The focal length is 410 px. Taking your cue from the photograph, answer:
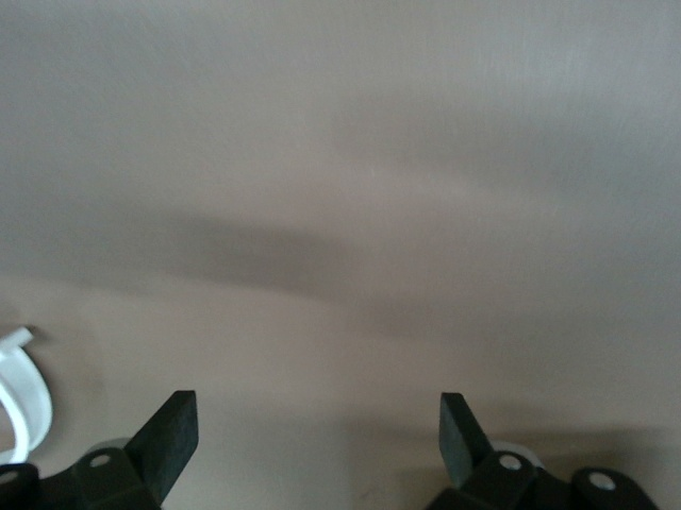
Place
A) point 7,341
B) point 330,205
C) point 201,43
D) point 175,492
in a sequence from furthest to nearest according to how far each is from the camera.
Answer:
point 175,492 → point 7,341 → point 330,205 → point 201,43

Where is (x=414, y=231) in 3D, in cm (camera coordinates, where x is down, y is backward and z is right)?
(-1.6, -22.5, 3.8)

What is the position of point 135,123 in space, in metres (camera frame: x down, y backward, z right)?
(-0.067, -0.202, -0.103)

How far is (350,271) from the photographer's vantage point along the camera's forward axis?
0.237 meters

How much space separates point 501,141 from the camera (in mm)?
204

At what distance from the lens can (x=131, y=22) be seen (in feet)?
0.600

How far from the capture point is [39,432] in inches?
11.09

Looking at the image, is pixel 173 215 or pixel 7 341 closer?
pixel 173 215

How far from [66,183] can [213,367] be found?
0.138 metres

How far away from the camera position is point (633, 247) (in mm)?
228

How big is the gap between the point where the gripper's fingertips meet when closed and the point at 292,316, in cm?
9.4

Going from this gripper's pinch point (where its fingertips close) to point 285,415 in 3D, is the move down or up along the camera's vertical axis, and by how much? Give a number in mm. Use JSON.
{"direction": "down", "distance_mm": 48}

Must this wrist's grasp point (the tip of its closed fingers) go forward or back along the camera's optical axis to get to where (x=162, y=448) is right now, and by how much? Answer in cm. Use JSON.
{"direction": "back", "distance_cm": 4.1}

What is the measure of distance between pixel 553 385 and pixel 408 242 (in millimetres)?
147

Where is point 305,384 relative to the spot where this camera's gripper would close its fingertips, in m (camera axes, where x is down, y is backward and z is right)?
(0.021, -0.111, -0.015)

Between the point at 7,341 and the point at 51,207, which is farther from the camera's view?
the point at 7,341

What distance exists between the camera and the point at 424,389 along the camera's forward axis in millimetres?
276

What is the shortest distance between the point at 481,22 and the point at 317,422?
10.19 inches

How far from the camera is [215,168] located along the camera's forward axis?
0.694ft

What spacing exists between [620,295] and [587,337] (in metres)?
0.032

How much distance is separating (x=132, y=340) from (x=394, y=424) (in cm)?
18.5

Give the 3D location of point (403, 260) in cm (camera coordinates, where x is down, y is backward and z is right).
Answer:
(0.1, -23.4, 3.4)

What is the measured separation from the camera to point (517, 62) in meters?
0.188

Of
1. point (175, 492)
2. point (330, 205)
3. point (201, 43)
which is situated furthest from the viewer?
point (175, 492)

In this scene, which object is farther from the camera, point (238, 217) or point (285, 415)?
point (285, 415)

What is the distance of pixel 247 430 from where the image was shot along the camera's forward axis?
0.296 m

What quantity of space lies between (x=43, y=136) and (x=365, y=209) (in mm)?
167
